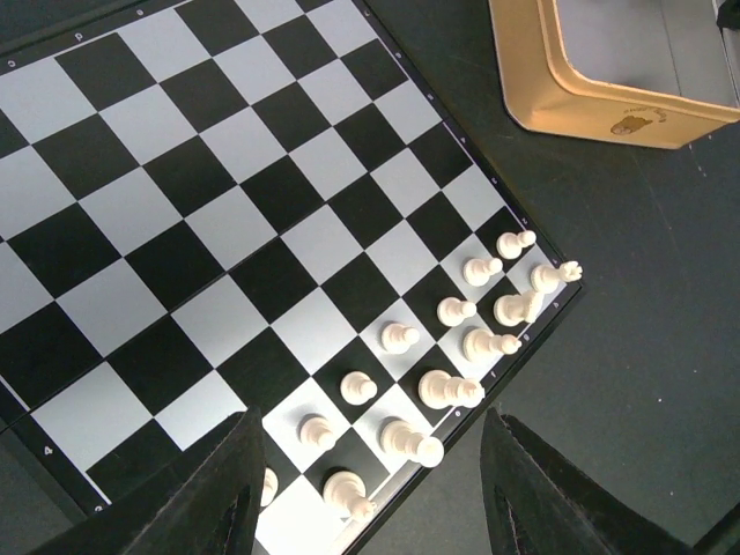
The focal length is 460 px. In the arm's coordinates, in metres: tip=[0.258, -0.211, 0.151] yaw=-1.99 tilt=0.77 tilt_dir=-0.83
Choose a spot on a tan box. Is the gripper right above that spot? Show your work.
Tan box: at (578, 97)
Spot straight below the gripper: (279, 413)
Error right in the picture ≈ 0.165 m
Error up in the picture ≈ 0.184 m
Picture right, in the arm's axes = (cos(yaw), sin(yaw)) = (cos(-1.99), sin(-1.99)) = (-0.407, -0.913)
Picture up, in the arm's axes = (-sin(yaw), cos(yaw)) = (0.913, -0.407)
Move = error right × picture right + error up × picture up = 0.165 × (-0.407, -0.913) + 0.184 × (0.913, -0.407) = (0.101, -0.226) m
New position = tip + move = (0.258, -0.211) + (0.101, -0.226) = (0.359, -0.437) m
Length of the move = √(0.101² + (-0.226)²) = 0.248 m
Lined up (within 0.02 m)? 0.248 ≥ 0.02, so no
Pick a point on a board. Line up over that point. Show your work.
Board: at (209, 174)
Spot straight below the gripper: (279, 413)
Error right in the picture ≈ -0.040 m
Error up in the picture ≈ 0.112 m
Picture right, in the arm's axes = (cos(yaw), sin(yaw)) = (cos(-1.99), sin(-1.99)) = (-0.407, -0.913)
Picture up, in the arm's axes = (-sin(yaw), cos(yaw)) = (0.913, -0.407)
Move = error right × picture right + error up × picture up = -0.040 × (-0.407, -0.913) + 0.112 × (0.913, -0.407) = (0.119, -0.009) m
New position = tip + move = (0.258, -0.211) + (0.119, -0.009) = (0.377, -0.220) m
Length of the move = √(0.119² + (-0.009)²) = 0.119 m
Already lined up (within 0.02 m)? 0.119 ≥ 0.02, so no
